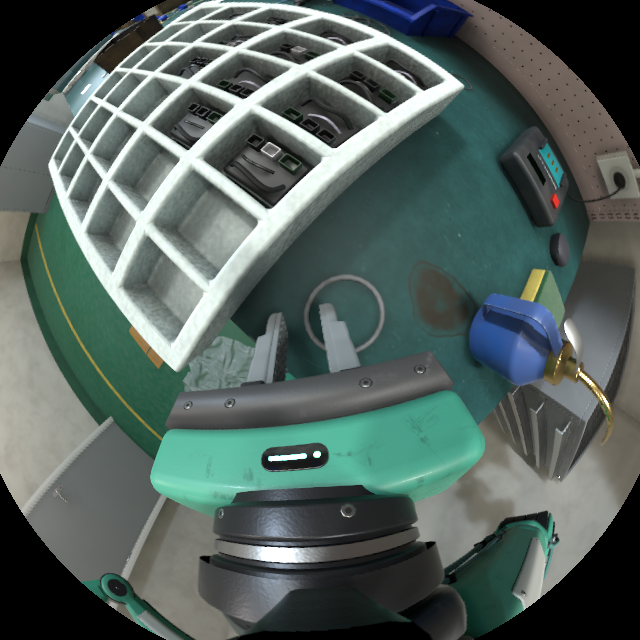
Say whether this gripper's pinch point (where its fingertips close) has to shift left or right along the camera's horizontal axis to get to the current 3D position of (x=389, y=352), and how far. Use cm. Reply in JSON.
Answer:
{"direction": "right", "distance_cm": 8.0}

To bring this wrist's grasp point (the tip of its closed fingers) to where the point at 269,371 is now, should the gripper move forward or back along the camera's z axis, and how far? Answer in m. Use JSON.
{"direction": "back", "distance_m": 0.061}

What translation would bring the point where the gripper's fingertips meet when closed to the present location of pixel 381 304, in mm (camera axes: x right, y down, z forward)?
(67, -13, 18)

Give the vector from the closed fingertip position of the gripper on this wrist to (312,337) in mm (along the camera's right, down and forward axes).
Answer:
(6, 16, 23)

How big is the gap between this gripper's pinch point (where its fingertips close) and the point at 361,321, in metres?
0.06

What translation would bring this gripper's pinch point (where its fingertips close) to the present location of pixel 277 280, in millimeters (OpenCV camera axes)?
(-23, -34, 15)

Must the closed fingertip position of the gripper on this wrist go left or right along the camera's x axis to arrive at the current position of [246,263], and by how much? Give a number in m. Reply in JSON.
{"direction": "left", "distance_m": 0.030}

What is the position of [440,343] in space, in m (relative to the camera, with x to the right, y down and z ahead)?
(0.126, 0.025, 0.199)

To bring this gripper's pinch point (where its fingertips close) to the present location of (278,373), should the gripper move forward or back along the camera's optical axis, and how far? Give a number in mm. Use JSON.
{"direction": "back", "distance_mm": 53}

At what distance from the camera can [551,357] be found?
0.10 metres

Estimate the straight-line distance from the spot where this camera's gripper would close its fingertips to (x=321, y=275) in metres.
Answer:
0.04

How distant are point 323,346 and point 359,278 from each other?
67 millimetres

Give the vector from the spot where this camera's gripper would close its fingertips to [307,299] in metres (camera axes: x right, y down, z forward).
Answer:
(0.002, -0.017, 0.017)

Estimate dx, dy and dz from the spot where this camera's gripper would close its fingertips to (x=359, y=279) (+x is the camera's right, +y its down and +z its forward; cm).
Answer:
(4.6, -3.4, 1.2)

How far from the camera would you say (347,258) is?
177mm

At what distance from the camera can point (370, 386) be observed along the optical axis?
0.07 metres

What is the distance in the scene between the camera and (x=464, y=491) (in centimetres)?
67.6

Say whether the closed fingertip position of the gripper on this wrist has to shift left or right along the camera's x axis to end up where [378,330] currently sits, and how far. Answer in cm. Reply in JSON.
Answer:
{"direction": "right", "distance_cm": 6.6}

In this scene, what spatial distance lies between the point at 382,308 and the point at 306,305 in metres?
0.07

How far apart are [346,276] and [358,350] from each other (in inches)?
2.64
